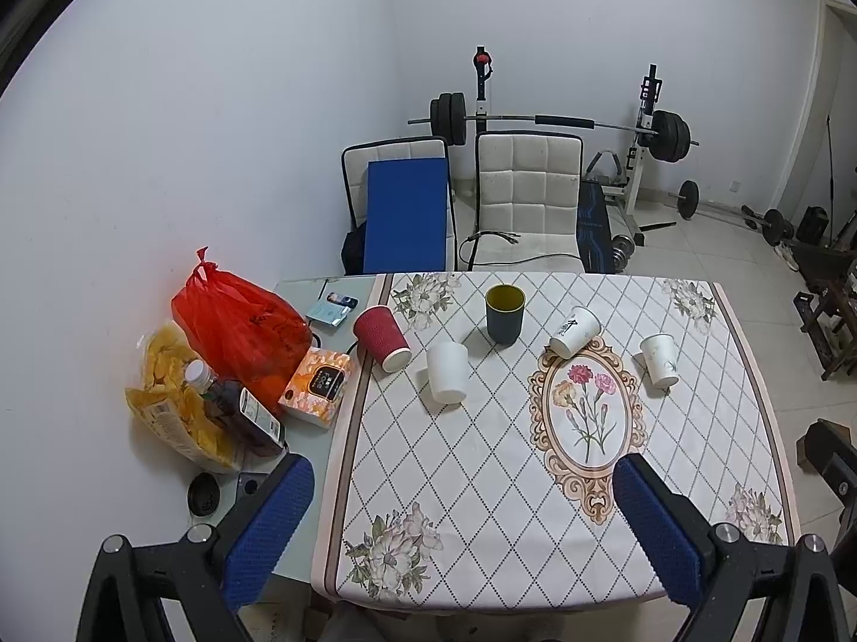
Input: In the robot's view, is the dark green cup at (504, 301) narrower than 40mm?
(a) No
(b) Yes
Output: (a) No
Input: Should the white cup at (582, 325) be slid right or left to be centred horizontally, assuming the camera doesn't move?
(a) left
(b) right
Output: (a) left
